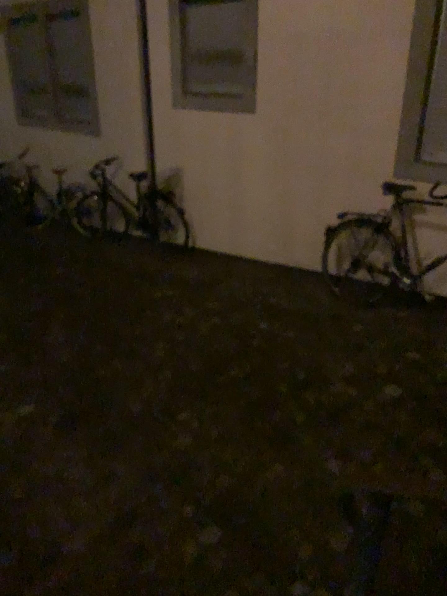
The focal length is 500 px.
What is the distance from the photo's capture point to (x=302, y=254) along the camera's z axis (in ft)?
15.7

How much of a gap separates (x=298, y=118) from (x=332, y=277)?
1.44 meters

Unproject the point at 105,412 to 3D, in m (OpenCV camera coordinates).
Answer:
(-0.69, 0.71, 2.94)

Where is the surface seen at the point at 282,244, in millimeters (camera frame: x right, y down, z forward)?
(584, -464, 4938)

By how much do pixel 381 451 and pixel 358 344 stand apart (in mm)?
1158

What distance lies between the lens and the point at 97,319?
422 centimetres

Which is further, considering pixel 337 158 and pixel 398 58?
pixel 337 158

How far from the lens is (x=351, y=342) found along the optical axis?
3578mm

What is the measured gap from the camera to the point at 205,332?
388 centimetres

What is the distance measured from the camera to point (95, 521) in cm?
216

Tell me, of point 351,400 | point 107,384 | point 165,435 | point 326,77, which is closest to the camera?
point 165,435

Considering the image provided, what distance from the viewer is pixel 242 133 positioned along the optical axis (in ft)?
15.8

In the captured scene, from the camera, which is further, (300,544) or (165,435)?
(165,435)

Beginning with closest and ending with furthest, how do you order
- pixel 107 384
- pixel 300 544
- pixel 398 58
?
pixel 300 544 → pixel 107 384 → pixel 398 58

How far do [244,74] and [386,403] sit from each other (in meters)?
3.22

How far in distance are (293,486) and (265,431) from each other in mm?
433

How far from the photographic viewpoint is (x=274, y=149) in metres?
4.62

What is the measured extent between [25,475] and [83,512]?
0.44 meters

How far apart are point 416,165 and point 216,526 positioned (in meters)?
3.03

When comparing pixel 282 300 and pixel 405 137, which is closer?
pixel 405 137

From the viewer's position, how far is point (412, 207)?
3939 mm

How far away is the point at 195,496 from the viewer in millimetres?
2273

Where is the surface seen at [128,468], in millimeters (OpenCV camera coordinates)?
(-467, 872, 2473)
